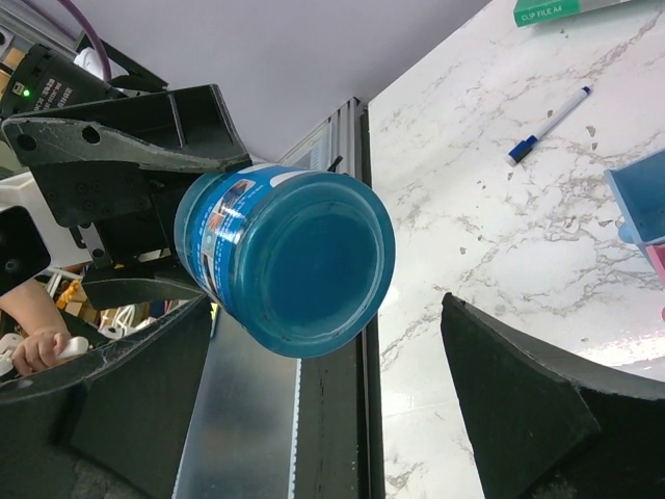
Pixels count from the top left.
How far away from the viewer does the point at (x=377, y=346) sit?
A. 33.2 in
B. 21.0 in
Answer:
B
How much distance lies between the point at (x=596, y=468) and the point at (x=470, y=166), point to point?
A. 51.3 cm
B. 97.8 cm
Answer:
A
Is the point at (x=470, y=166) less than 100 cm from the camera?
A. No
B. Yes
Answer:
B
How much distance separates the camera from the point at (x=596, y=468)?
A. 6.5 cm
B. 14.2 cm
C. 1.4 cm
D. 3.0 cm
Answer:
A
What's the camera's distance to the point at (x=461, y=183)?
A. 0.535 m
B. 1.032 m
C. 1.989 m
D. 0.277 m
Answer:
A
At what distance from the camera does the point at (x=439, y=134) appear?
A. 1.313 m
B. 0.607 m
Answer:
B
